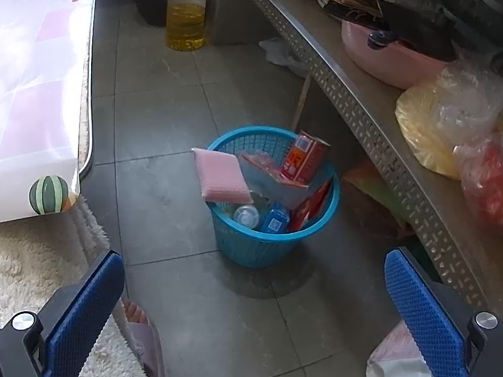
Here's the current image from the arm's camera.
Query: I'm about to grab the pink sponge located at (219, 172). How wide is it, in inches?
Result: I'd put it at 3.0 inches.
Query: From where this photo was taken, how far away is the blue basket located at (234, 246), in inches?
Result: Approximately 23.6 inches.
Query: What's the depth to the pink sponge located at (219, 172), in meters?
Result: Roughly 0.538 meters.
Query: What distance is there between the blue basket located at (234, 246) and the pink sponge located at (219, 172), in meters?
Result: Approximately 0.156 meters.
